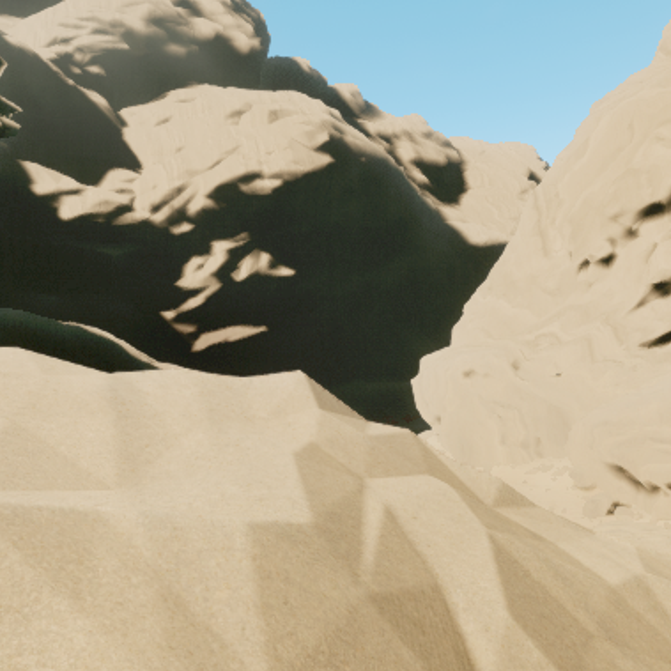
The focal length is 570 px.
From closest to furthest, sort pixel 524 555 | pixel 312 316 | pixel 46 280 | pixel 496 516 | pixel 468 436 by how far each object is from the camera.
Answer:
pixel 524 555
pixel 496 516
pixel 468 436
pixel 46 280
pixel 312 316

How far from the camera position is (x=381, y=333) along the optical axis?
214 ft

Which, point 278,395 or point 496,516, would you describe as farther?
point 278,395

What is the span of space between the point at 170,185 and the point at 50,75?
59.8ft

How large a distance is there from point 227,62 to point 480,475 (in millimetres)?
84189

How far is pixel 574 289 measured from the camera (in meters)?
32.1

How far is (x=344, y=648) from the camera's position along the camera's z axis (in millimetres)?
1356

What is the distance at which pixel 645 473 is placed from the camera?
797 inches

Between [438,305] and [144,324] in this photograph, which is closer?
[144,324]

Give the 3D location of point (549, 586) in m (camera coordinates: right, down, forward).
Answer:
(0.77, 0.88, 2.07)

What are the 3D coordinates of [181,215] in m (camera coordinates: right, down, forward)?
(-14.67, -12.09, 57.06)

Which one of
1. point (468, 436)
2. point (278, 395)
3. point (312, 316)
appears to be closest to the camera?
point (278, 395)

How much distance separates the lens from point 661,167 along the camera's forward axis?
84.8 feet

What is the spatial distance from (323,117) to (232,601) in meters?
68.7

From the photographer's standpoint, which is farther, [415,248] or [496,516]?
[415,248]

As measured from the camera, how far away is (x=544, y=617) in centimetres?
186

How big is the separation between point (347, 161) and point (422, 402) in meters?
34.0

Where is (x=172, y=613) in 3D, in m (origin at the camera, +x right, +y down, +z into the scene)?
(-0.31, 0.53, 1.27)

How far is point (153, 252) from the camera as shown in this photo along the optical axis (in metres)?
56.8

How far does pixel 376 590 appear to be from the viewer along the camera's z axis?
158 cm

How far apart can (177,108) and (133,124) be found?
16.5 feet

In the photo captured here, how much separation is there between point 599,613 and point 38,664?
1.79 meters

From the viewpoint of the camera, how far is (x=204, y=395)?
8.90 ft
